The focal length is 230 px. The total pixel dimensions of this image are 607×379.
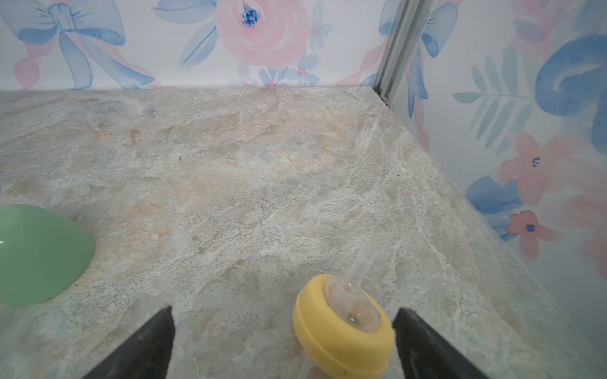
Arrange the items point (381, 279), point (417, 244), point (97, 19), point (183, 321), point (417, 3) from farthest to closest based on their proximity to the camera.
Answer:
point (417, 3)
point (97, 19)
point (417, 244)
point (381, 279)
point (183, 321)

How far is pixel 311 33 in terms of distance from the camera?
0.387 m

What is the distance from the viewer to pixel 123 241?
0.189 meters

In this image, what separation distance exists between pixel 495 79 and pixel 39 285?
1.517ft

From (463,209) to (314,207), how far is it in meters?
0.171

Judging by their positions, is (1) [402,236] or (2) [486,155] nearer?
(1) [402,236]

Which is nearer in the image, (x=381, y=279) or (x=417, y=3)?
(x=381, y=279)

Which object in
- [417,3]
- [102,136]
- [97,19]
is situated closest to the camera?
[102,136]

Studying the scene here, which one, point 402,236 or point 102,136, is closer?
point 402,236

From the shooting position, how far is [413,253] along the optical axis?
0.220 meters

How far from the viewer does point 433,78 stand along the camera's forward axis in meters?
0.365

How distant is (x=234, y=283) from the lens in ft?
0.590

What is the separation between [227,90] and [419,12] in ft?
1.078

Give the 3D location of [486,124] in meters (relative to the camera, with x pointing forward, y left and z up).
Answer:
(0.293, -0.221, 0.073)

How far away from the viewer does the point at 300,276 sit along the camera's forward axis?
0.191m

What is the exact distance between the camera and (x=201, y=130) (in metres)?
0.300

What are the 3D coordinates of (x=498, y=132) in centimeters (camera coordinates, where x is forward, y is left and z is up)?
(28.0, -22.4, 6.1)

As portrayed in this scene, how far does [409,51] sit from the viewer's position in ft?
1.339

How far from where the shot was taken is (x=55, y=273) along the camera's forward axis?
0.493ft

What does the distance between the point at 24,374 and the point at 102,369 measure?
14.2 centimetres

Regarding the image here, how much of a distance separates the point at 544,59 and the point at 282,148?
27.4 centimetres

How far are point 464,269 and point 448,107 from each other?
226mm

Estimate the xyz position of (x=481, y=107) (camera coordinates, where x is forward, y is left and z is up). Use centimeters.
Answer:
(29.9, -21.9, 9.5)
